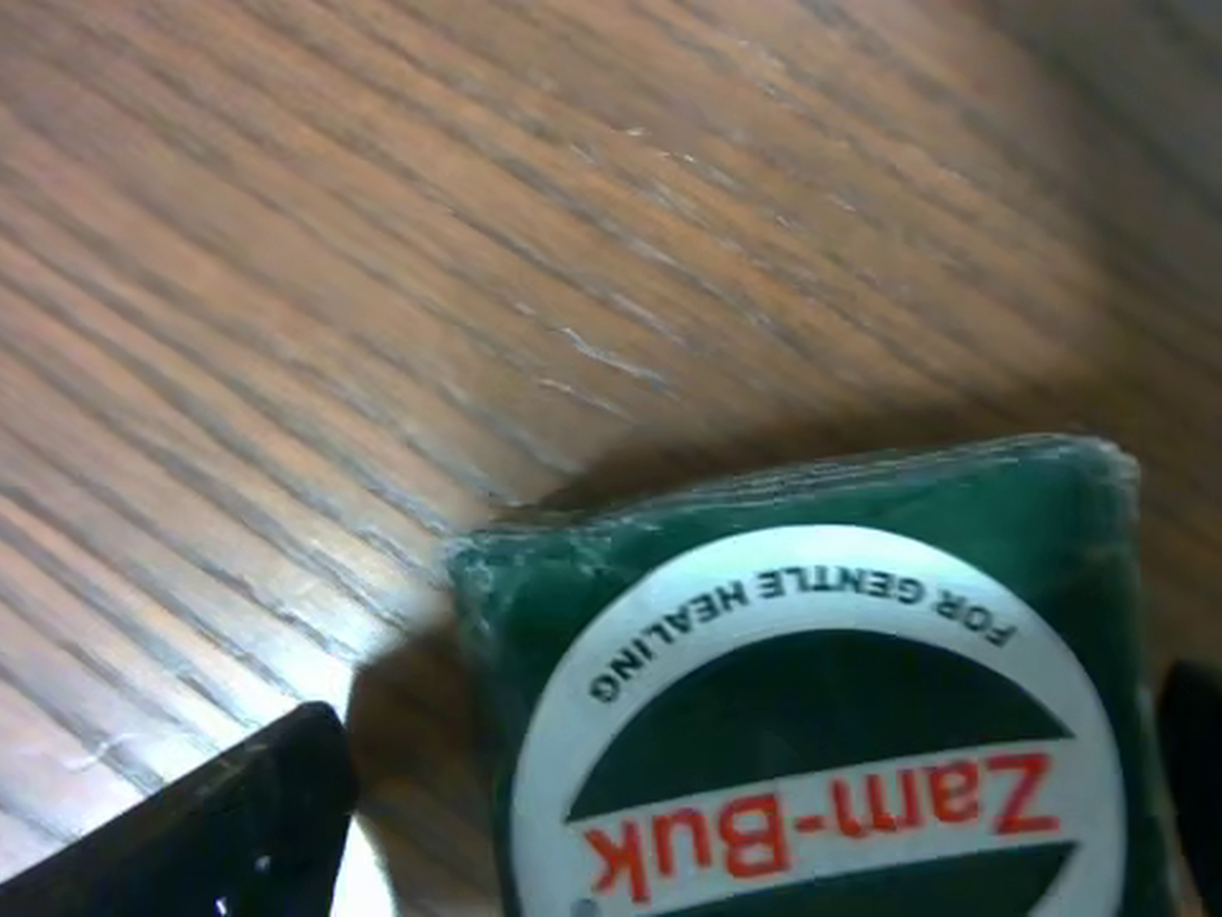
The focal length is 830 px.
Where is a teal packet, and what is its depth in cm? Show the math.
Position in the image: (810, 650)
Edge pixels: (501, 729), (1143, 671)
Apparent span = √((1143 − 501)² + (729 − 671)²) = 645 px
Physical span ≈ 6.3 cm
Depth = focal length × physical span ÷ apparent span = 830 × 6.3 ÷ 645 = 8.1 cm
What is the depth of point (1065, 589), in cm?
7.9
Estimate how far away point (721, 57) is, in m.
0.102
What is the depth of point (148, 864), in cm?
6.4
